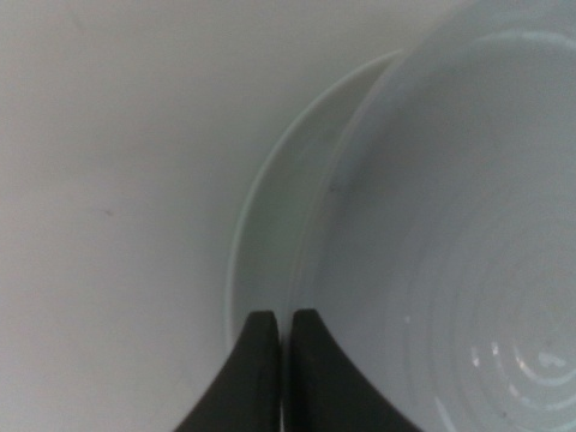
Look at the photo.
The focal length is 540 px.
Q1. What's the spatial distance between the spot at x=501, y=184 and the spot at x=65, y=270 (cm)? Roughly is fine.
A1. 15 centimeters

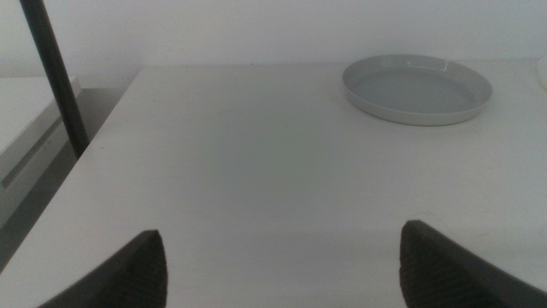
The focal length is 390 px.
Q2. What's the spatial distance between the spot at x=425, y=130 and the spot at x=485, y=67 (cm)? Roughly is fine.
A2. 24 centimeters

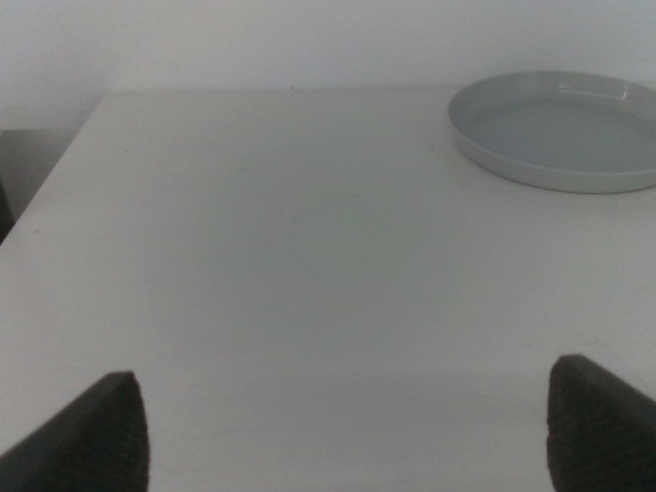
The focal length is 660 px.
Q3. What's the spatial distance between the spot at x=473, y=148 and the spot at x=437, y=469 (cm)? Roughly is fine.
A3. 28 centimeters

